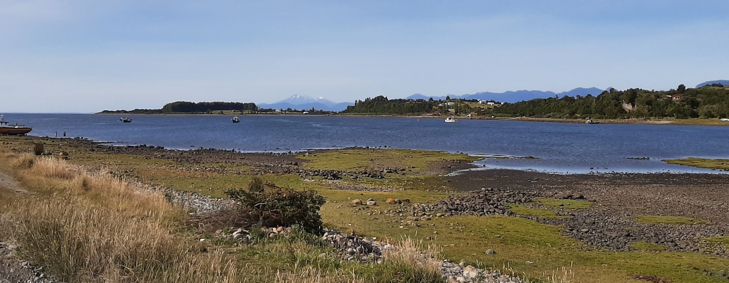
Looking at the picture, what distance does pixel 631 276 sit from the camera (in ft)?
39.1

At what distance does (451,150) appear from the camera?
6194 centimetres

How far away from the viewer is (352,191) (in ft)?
87.9

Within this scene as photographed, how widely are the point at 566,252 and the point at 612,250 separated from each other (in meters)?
1.79

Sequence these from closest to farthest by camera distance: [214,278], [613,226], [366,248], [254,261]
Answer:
[214,278] < [254,261] < [366,248] < [613,226]

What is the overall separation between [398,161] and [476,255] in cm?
3250

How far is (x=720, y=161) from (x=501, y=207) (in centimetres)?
3993

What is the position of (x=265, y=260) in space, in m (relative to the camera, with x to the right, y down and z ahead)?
(-1.96, 2.36, 10.05)

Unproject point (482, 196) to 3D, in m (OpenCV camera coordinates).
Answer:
(5.92, 2.76, 25.45)

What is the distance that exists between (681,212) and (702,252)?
7543mm

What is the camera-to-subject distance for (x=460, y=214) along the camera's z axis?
20.3 meters

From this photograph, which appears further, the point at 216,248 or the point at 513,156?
the point at 513,156

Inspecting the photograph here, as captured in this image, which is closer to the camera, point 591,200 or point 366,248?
point 366,248

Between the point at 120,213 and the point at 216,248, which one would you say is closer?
the point at 216,248

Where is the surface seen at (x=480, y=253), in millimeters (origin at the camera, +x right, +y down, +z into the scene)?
(3109, 3016, 13617)

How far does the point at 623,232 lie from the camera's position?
57.1 ft

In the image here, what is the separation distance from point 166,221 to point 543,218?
563 inches

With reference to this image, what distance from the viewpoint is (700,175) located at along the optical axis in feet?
125

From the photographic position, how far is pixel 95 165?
33.5 m

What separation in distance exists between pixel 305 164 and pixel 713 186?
28954mm

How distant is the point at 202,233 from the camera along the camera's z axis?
12727 mm

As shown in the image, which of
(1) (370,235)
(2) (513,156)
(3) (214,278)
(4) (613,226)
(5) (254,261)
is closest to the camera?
(3) (214,278)

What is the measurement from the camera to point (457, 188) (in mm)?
30031
